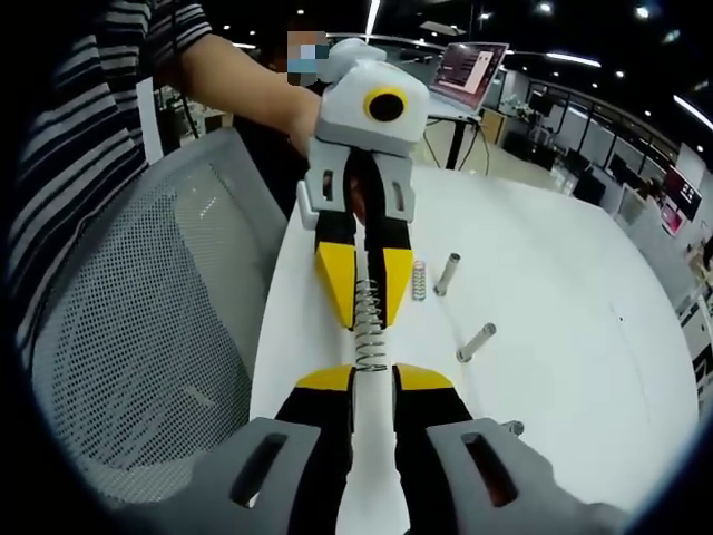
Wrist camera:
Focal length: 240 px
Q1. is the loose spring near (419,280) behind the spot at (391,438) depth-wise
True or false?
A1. True

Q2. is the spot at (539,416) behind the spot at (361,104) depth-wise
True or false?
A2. True

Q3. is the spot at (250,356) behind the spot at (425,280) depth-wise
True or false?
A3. False

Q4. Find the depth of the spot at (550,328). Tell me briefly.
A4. About 9.2 inches.

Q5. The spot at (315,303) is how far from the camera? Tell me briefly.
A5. Approximately 9.7 inches.

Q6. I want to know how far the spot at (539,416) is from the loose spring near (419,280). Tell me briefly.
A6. Somewhere around 8.5 inches.

